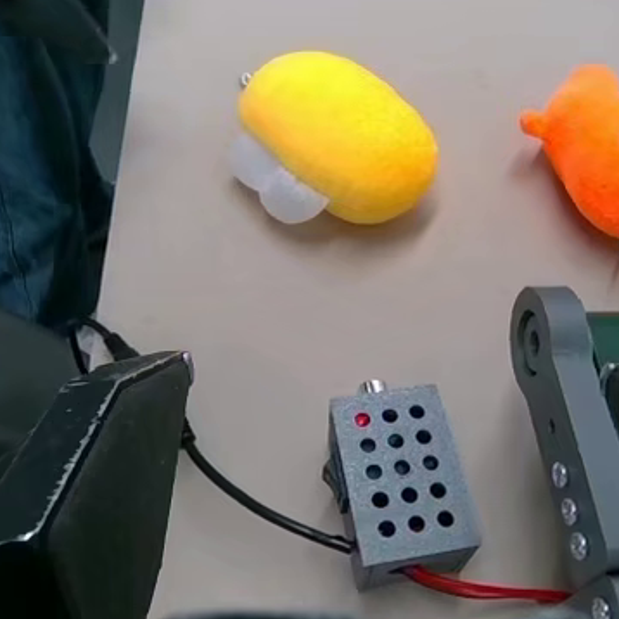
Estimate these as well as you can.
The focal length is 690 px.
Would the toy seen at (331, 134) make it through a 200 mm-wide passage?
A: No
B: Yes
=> B
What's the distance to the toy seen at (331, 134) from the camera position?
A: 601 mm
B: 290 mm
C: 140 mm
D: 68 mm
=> B
